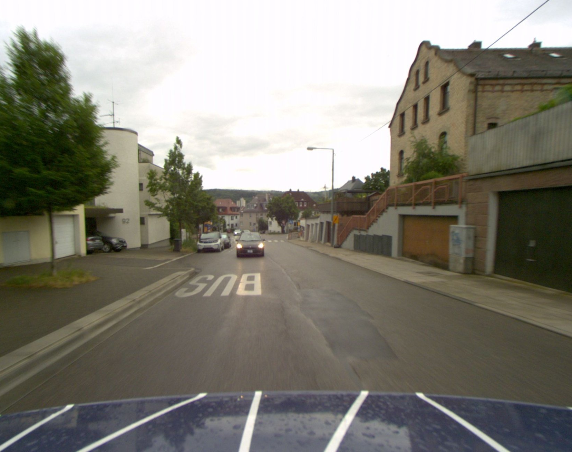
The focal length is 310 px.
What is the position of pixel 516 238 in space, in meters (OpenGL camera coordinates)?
(6.11, -0.34, -9.00)

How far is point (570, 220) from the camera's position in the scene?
24.6 ft

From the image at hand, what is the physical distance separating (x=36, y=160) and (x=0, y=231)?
18.1 ft

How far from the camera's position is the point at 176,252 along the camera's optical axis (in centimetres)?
2231

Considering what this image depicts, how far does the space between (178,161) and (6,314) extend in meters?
17.0

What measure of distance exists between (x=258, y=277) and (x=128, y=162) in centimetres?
1644

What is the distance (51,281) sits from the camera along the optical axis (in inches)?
333

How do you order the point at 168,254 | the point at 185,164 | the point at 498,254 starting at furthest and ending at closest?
the point at 185,164 → the point at 168,254 → the point at 498,254

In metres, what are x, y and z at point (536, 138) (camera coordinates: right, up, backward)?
(5.96, 2.09, -8.20)

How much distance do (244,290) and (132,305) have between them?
3.30m

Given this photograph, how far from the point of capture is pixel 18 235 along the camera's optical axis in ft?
36.7

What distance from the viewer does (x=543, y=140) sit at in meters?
8.03

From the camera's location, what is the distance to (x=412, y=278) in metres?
10.6

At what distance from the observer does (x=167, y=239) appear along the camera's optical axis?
30418 mm

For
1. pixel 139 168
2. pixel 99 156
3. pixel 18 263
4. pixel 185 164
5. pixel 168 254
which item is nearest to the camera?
pixel 99 156

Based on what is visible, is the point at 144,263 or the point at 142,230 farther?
the point at 142,230

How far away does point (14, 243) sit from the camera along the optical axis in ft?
36.1

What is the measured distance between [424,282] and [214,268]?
8.55 meters

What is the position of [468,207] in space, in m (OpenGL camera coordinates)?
(5.68, 0.55, -10.48)

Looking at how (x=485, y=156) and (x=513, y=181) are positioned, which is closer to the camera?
(x=513, y=181)

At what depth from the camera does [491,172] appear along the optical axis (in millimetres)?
9713

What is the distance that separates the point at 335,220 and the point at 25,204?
21619 mm

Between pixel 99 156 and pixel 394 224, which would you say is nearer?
pixel 99 156
